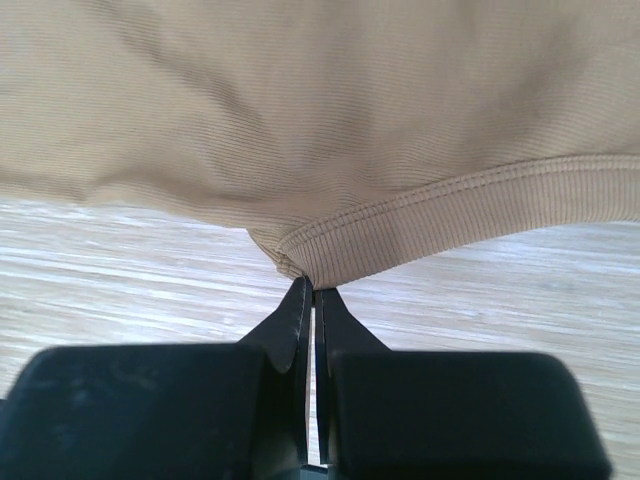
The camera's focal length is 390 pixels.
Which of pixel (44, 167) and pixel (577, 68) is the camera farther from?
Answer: pixel (44, 167)
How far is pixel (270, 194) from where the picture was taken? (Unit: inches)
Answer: 7.4 in
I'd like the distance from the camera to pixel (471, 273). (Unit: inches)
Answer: 7.3 in
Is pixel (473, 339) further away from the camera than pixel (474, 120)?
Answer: yes
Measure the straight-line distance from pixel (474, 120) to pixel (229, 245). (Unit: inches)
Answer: 5.2 in
